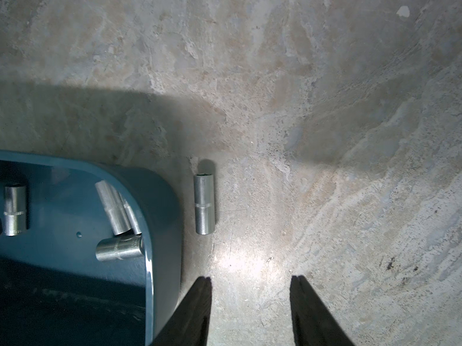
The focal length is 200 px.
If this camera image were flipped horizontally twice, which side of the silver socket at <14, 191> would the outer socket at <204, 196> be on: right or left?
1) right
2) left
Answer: 1) right
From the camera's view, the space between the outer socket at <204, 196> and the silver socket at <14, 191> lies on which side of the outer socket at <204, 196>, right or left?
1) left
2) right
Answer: 1) left
